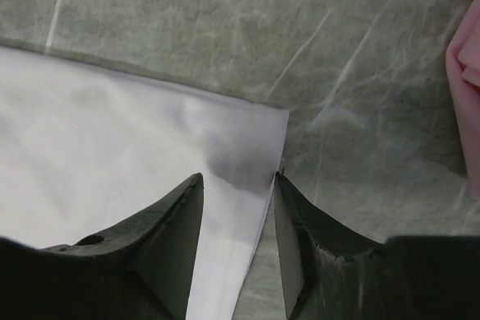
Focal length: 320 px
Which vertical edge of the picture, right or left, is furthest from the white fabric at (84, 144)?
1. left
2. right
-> 2
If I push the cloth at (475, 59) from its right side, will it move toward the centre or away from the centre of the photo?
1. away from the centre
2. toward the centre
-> 2
